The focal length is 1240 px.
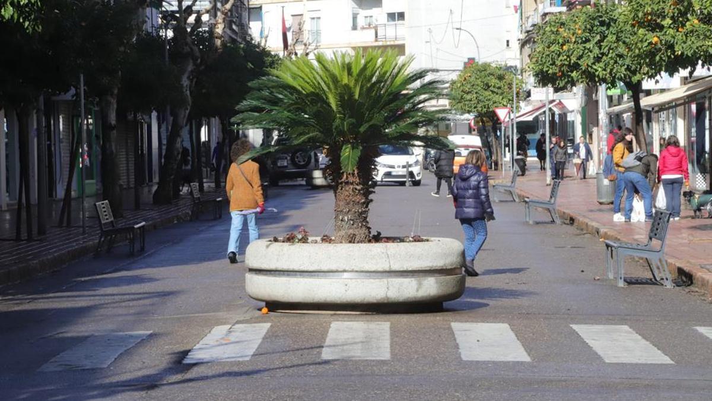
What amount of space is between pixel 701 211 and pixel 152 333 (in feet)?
52.5

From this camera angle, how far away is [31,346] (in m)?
10.1

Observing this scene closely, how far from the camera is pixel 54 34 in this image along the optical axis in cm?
2075

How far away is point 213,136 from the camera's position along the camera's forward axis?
228ft

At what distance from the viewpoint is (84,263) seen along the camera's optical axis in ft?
60.3

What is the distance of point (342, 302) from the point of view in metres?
11.0

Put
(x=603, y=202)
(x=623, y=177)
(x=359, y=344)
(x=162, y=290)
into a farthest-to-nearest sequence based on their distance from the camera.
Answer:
(x=603, y=202) → (x=623, y=177) → (x=162, y=290) → (x=359, y=344)

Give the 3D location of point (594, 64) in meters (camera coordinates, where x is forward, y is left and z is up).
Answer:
(26.98, -5.18, 2.95)

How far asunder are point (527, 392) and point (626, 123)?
1720 inches

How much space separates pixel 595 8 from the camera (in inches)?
1105

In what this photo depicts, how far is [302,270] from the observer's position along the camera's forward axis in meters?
11.0

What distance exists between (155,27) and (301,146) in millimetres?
33486

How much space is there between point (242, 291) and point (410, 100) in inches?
126

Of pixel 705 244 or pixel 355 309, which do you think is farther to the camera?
pixel 705 244

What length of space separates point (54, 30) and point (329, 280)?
1129 centimetres

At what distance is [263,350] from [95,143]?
35085 mm

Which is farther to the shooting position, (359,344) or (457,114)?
(457,114)

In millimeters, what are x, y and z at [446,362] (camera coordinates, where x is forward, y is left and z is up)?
(8766, -638, -1142)

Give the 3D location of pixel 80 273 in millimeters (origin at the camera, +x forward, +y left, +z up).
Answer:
(16859, 3730, -990)

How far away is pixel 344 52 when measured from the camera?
11602 millimetres

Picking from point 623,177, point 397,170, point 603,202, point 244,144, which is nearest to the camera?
point 244,144

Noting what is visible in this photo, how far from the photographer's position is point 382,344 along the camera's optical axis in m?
9.47

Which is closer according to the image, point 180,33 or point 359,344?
point 359,344
